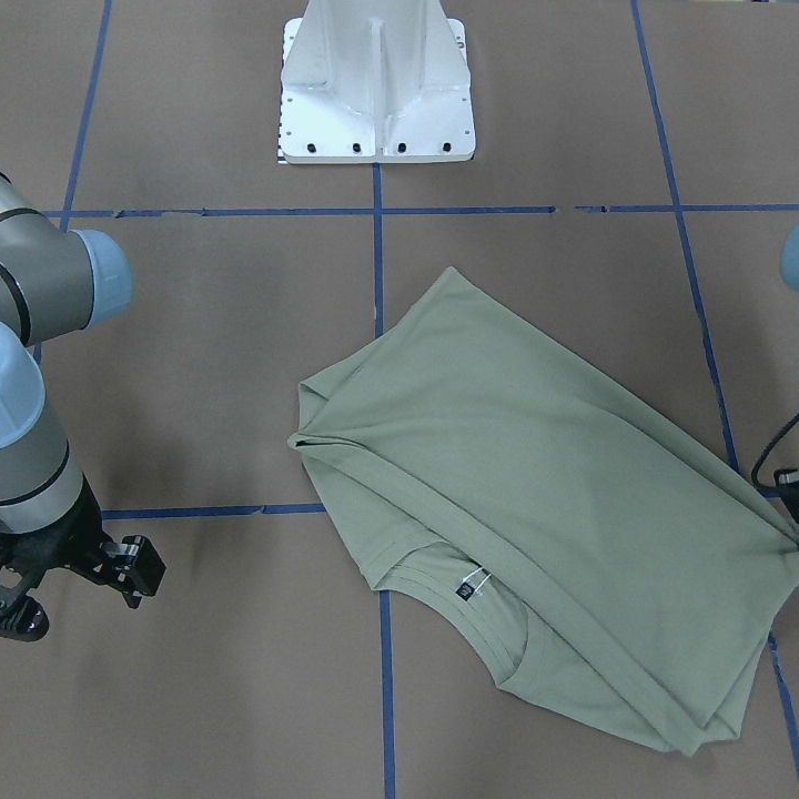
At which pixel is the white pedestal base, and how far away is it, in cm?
(363, 80), 97.6 cm
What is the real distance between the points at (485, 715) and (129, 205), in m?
0.749
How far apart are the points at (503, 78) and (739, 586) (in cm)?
76.8
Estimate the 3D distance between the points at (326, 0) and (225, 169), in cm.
24.7
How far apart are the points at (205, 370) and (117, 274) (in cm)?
27.9
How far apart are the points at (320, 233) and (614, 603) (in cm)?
57.0
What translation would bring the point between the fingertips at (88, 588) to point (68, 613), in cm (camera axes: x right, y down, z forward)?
-5.8, 4.5, 8.4
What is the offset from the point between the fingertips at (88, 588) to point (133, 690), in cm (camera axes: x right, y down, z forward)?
1.9, 11.3, 5.6
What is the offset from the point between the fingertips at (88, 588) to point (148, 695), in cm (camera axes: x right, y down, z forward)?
3.4, 11.7, 5.4
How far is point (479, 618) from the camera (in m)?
0.784
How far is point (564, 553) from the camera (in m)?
0.815
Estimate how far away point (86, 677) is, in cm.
75.0
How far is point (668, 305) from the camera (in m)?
0.964
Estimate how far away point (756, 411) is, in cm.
90.1
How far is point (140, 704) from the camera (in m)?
0.745
